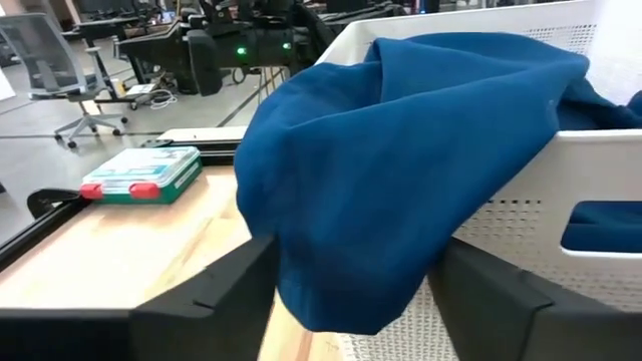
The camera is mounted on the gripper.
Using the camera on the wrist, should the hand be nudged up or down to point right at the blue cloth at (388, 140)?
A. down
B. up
B
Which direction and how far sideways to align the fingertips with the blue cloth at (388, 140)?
right: 9 mm
